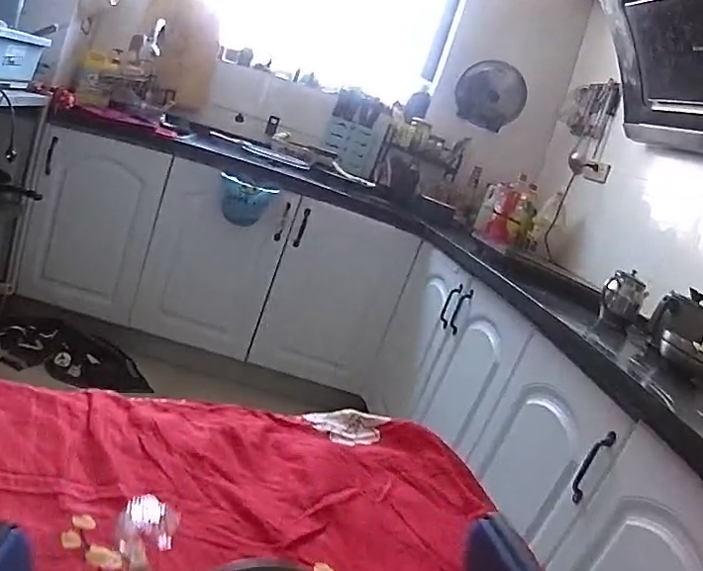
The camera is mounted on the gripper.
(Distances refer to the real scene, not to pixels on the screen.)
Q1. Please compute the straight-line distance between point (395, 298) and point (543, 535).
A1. Close to 115 cm.

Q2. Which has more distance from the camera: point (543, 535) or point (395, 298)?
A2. Probably point (395, 298).

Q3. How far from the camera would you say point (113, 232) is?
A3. I'd estimate 180 cm.

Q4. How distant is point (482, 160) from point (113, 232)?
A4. About 145 cm, straight-line.

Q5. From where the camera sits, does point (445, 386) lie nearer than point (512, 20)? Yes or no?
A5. yes

